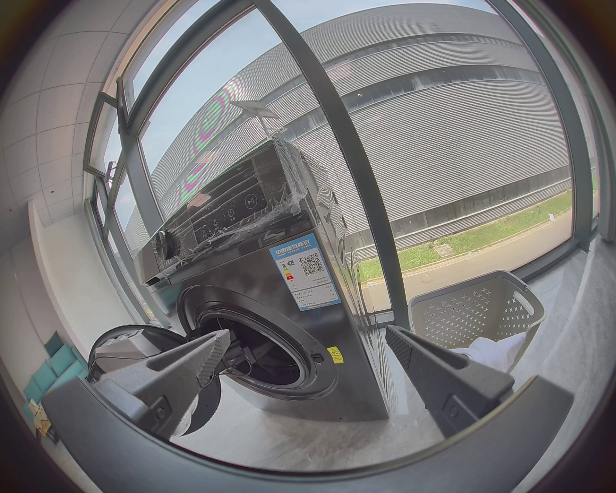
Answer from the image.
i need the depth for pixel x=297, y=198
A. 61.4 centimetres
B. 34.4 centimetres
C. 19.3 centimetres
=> C
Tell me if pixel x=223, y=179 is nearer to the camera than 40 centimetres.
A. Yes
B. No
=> A
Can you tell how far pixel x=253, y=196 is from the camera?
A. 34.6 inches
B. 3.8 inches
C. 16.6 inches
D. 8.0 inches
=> D
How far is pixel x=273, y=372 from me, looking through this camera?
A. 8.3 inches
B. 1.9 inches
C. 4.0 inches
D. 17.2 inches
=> D
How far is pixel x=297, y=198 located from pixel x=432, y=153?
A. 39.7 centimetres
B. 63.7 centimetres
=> B
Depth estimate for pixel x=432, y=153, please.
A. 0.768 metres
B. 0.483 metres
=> B
